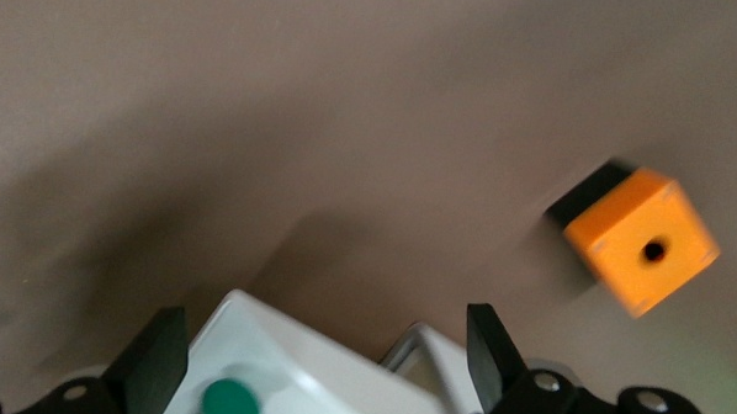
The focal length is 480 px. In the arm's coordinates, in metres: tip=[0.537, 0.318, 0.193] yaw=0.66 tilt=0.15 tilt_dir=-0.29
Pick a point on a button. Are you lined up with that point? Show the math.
Button: at (232, 404)
Where the gripper would land: (316, 156)
Gap right in the picture ≈ -0.055 m
Gap up in the picture ≈ -0.118 m
Picture right, in the arm's axes = (cos(yaw), sin(yaw)) = (cos(0.66), sin(0.66)) = (0.790, 0.613)
Picture up, in the arm's axes = (-sin(yaw), cos(yaw)) = (-0.613, 0.790)
Move = gap right · picture right + gap up · picture up = -0.055 · (0.790, 0.613) + (-0.118) · (-0.613, 0.790) = (0.029, -0.127) m
New position = tip + move = (0.537, 0.318) + (0.029, -0.127) = (0.566, 0.191) m
Distance to move = √(0.029² + (-0.127)²) = 0.130 m
Lined up (within 0.02 m)? 0.130 ≥ 0.02, so no
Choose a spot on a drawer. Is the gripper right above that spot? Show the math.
Drawer: at (305, 371)
Where the gripper would land: (316, 156)
Gap right in the picture ≈ -0.012 m
Gap up in the picture ≈ -0.100 m
Picture right, in the arm's axes = (cos(yaw), sin(yaw)) = (cos(0.66), sin(0.66)) = (0.790, 0.613)
Picture up, in the arm's axes = (-sin(yaw), cos(yaw)) = (-0.613, 0.790)
Move = gap right · picture right + gap up · picture up = -0.012 · (0.790, 0.613) + (-0.100) · (-0.613, 0.790) = (0.052, -0.086) m
New position = tip + move = (0.537, 0.318) + (0.052, -0.086) = (0.589, 0.232) m
Distance to move = √(0.052² + (-0.086)²) = 0.100 m
Lined up (within 0.02 m)? 0.100 ≥ 0.02, so no
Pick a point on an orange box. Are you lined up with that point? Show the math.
Orange box: at (642, 243)
Where the gripper would land: (316, 156)
Gap right in the picture ≈ 0.227 m
Gap up in the picture ≈ -0.057 m
Picture right, in the arm's axes = (cos(yaw), sin(yaw)) = (cos(0.66), sin(0.66)) = (0.790, 0.613)
Picture up, in the arm's axes = (-sin(yaw), cos(yaw)) = (-0.613, 0.790)
Move = gap right · picture right + gap up · picture up = 0.227 · (0.790, 0.613) + (-0.057) · (-0.613, 0.790) = (0.214, 0.094) m
New position = tip + move = (0.537, 0.318) + (0.214, 0.094) = (0.751, 0.412) m
Distance to move = √(0.214² + 0.094²) = 0.234 m
Lined up (within 0.02 m)? 0.234 ≥ 0.02, so no
